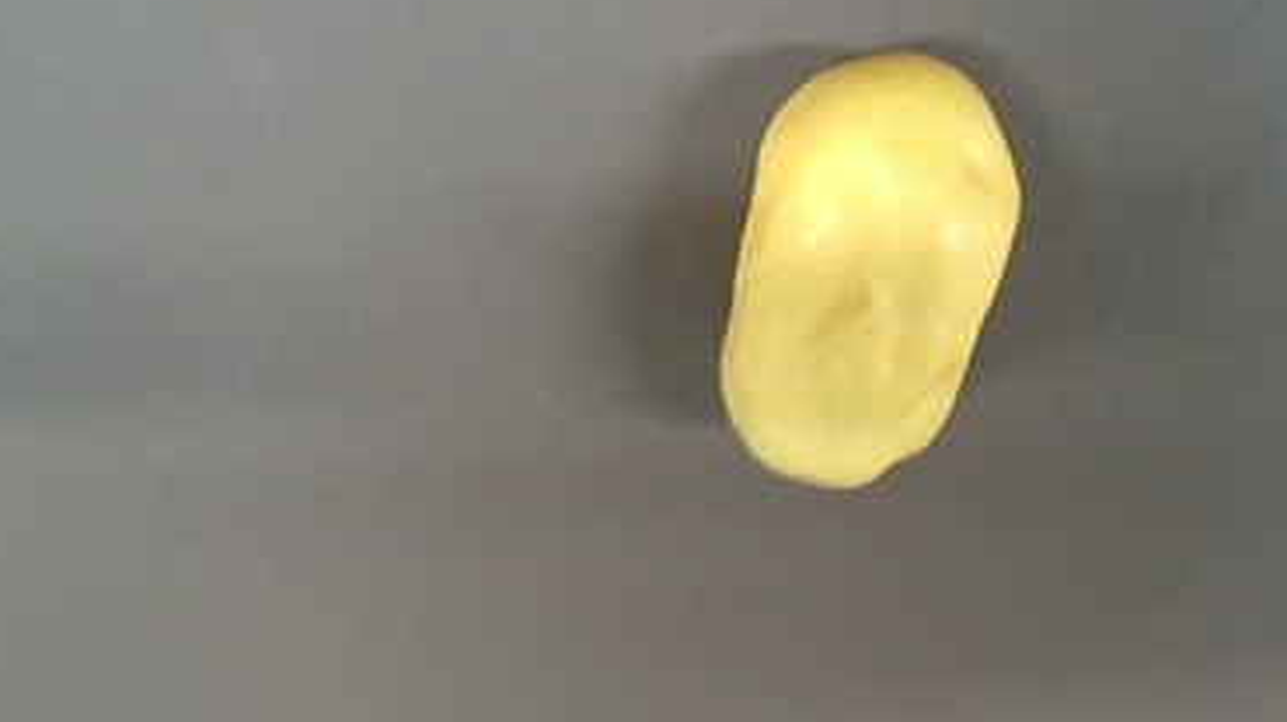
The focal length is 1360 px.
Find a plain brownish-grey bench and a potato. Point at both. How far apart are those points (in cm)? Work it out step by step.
Plain brownish-grey bench: at (109, 249), depth ≈ 30.9 cm
Potato: at (866, 263), depth ≈ 26.6 cm
Offset across the image ≈ 16.9 cm
Depth offset = 30.9 - 26.6 = 4.3 cm
Straight-line distance = √(offset across the image² + depth offset²) = √(16.9² + 4.3²) = 17.4 cm
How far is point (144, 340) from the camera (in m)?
0.319
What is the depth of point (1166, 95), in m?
0.300
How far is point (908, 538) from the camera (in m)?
0.350
